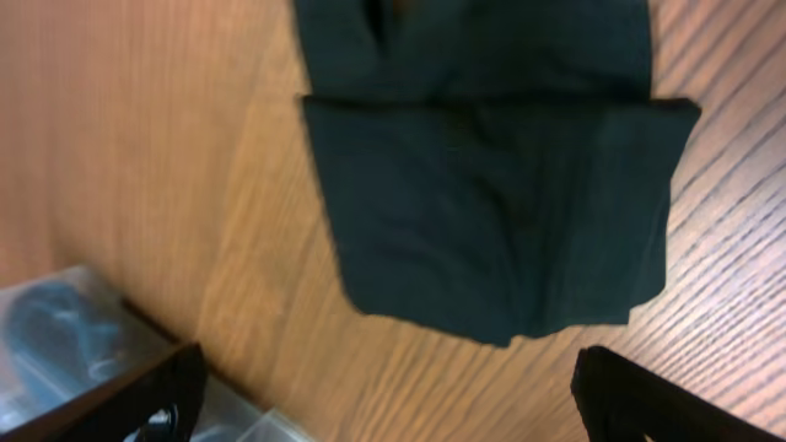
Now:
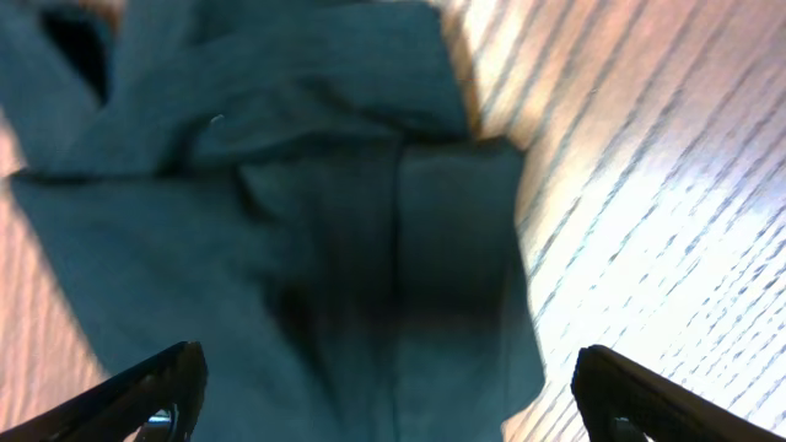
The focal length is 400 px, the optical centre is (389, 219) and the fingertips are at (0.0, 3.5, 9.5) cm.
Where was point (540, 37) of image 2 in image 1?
[720, 26]
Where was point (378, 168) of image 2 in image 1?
[588, 116]
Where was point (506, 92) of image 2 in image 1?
[682, 65]
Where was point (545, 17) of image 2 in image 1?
[727, 12]
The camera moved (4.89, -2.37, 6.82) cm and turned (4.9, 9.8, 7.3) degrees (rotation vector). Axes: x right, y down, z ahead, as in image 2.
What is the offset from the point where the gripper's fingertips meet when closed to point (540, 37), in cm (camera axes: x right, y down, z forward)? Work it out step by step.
Same point in image 1: (720, 26)
Lens distortion: small
Without the rotation = (720, 26) rotated by (-4.9, -9.8, -7.3) degrees = (589, 54)
Parallax in x = 589 - 540 = 49 px
Pixels from centre = 589 - 389 = 200 px
Depth = (focal length · move right - pixels from centre · move ahead) / parallax = (400 · 4.89 - 200 · 6.82) / 49 = (1956 - 1364) / 49 = 592 / 49 = 12.1 cm
Right of the camera = (x - centre x) · depth / focal length = (540 - 389) · 12.1 / 400 = 4.6 cm
Down from the camera = (y - centre y) · depth / focal length = (37 - 219) · 12.1 / 400 = -5.5 cm
From the fingertips = (right, down, depth) - fingertips = (4.6, -5.5, 12.1) - (0.0, 3.5, 9.5) = (4.6, -9.0, 2.6) cm
Between the fingers? no
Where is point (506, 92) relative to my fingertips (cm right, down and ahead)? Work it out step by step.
Same point in image 1: (682, 65)
Lens distortion: too large to triangulate
Estimated depth ≈ 12.2 cm
Right of the camera = (x - centre x) · depth / focal length = (506 - 389) · 12.2 / 400 = 3.6 cm
Down from the camera = (y - centre y) · depth / focal length = (92 - 219) · 12.2 / 400 = -3.9 cm
From the fingertips = (right, down, depth) - fingertips = (3.6, -3.9, 12.2) - (0.0, 3.5, 9.5) = (3.6, -7.4, 2.7) cm
Between the fingers? no
